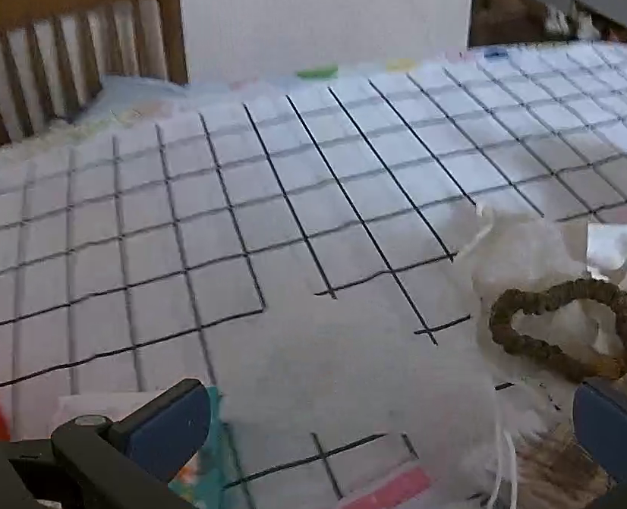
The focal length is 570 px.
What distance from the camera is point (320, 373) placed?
11.07 inches

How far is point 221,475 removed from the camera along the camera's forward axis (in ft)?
0.759

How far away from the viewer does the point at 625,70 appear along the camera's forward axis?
518 millimetres

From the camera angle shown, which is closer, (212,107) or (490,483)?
(490,483)

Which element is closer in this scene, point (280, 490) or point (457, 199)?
point (280, 490)

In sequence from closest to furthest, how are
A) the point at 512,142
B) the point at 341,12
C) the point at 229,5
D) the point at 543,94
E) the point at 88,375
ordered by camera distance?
the point at 88,375
the point at 512,142
the point at 543,94
the point at 229,5
the point at 341,12

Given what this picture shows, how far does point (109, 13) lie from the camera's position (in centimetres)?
91.5

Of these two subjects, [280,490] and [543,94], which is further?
[543,94]

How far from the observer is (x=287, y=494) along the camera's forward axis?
0.235 m

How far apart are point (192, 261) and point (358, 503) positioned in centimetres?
18.4

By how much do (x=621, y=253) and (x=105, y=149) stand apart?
1.267 ft

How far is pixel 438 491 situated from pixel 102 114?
84.3cm

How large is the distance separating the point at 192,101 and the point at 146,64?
0.573 metres

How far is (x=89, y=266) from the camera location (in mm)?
348

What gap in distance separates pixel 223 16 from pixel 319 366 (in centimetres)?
99.7

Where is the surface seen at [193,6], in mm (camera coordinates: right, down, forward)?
(-255, -495, 1056)

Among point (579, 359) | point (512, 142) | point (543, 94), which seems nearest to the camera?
point (579, 359)

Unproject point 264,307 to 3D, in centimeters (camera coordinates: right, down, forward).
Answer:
(-2.7, 2.9, 31.6)

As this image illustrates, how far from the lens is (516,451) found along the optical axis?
21.6cm

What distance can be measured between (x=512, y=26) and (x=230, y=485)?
2733mm

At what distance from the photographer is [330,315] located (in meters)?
0.308

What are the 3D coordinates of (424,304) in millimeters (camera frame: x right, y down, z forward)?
(61, 28, 310)

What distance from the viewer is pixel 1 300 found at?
330 mm
